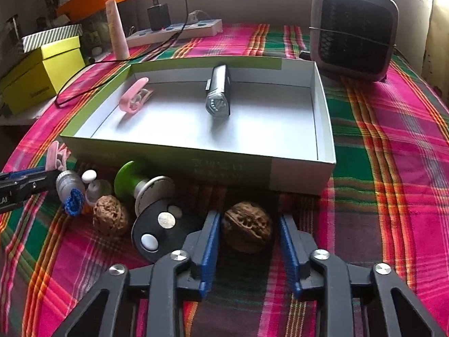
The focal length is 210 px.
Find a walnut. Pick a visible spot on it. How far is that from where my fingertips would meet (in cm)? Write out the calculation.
Where the fingertips would meet: pixel (248, 220), depth ≈ 12.9 cm
Walnut: pixel (247, 226), depth ≈ 10.9 cm
Ahead = object depth - fingertip depth = 10.9 - 12.9 = -2.0 cm
Right of the fingertips ≈ -0.1 cm
Down from the fingertips ≈ -0.2 cm
Straight-line distance = √(ahead² + right² + down²) = √((-2.0)² + (-0.1)² + (-0.2)²) = 2.0 cm
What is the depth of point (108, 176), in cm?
15.7
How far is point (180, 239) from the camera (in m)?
0.11
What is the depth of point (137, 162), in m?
0.13
